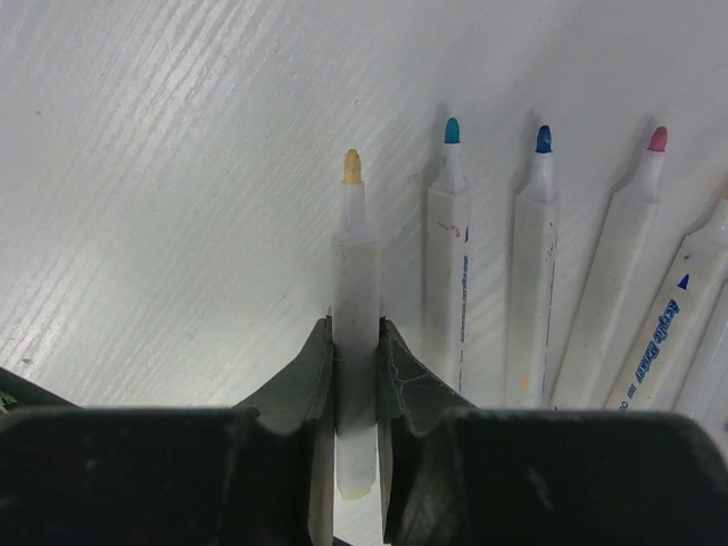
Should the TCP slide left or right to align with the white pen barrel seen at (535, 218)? Right
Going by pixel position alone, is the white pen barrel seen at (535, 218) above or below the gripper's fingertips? Above
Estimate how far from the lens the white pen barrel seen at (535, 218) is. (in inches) 5.1 inches
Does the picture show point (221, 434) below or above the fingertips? Below
